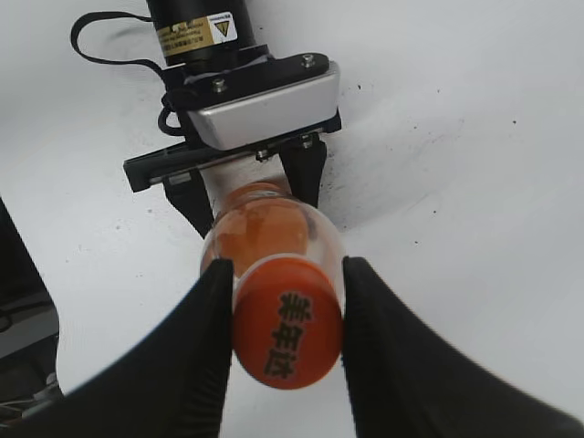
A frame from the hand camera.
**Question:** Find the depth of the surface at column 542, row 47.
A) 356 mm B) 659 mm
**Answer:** A)

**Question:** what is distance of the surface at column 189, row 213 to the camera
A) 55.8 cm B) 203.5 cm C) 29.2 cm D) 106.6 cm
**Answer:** C)

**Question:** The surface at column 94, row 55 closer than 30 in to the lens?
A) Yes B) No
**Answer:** A)

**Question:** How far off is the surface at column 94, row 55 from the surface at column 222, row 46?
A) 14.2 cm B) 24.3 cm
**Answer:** A)

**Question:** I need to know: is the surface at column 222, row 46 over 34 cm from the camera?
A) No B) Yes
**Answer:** A)

